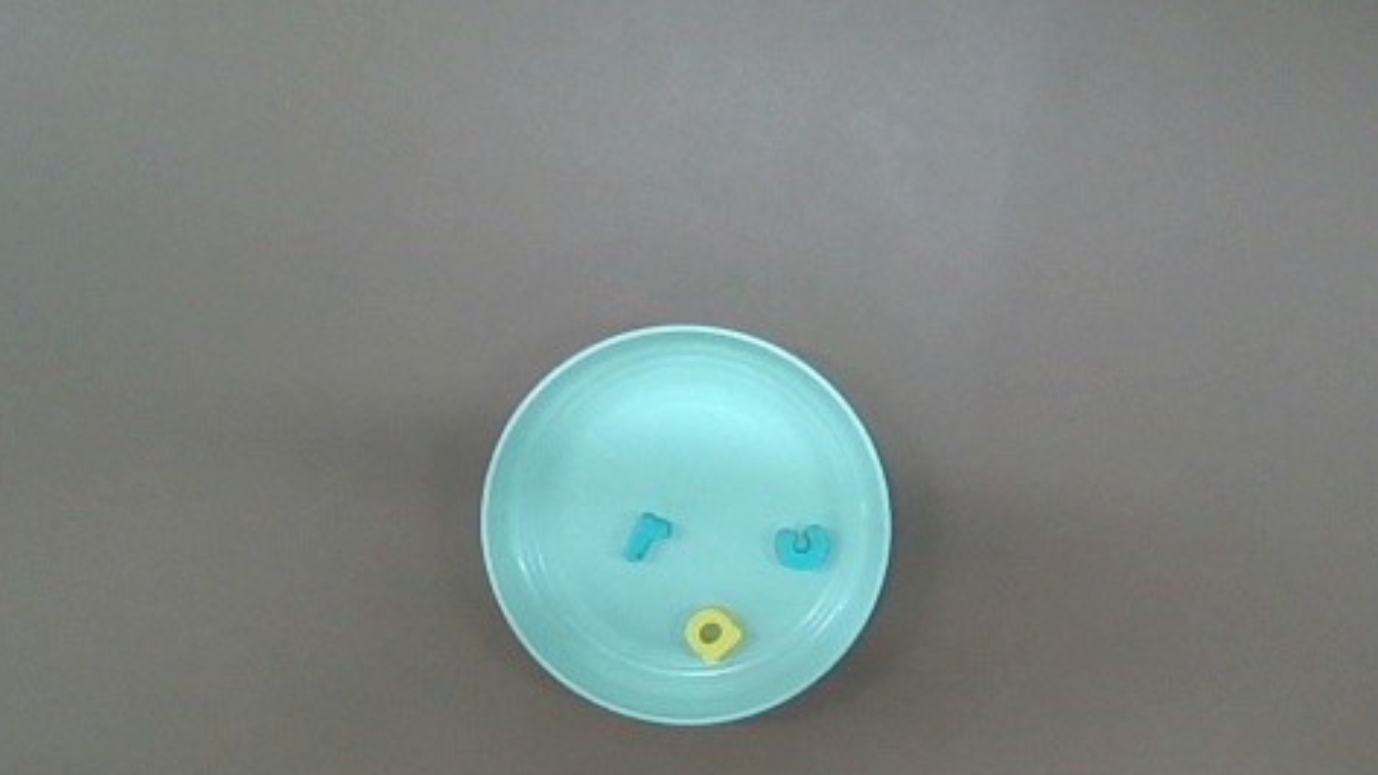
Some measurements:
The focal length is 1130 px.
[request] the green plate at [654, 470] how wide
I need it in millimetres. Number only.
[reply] 197
